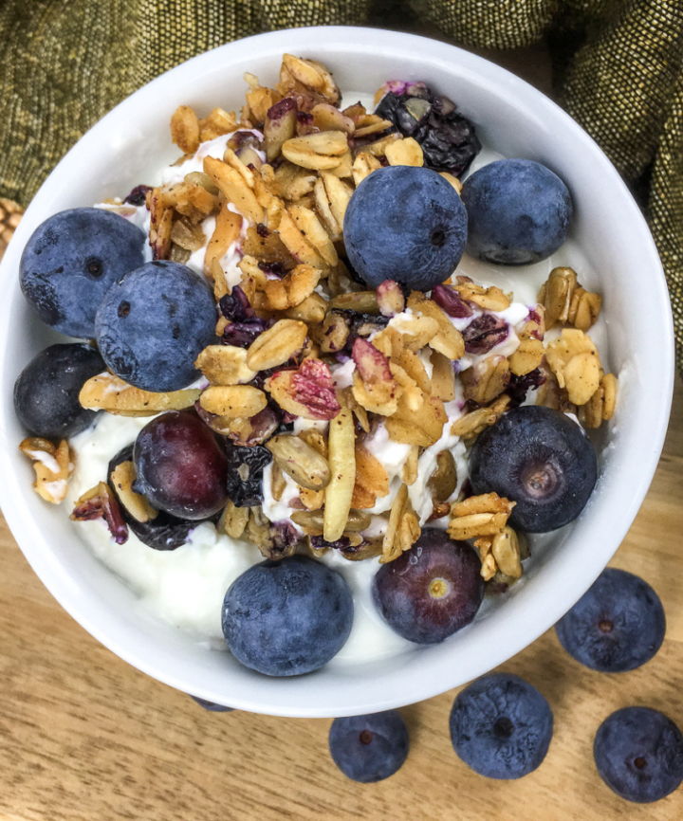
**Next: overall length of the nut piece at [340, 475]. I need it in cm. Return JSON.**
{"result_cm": 1.7}

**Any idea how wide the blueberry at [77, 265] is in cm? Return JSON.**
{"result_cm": 1.7}

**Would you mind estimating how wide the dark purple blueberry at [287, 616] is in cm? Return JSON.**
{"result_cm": 1.8}

